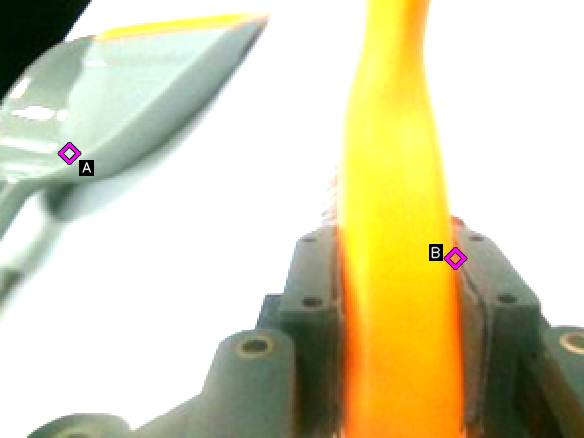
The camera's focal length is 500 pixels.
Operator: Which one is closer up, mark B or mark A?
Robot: mark B
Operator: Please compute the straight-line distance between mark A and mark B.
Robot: 0.305 metres
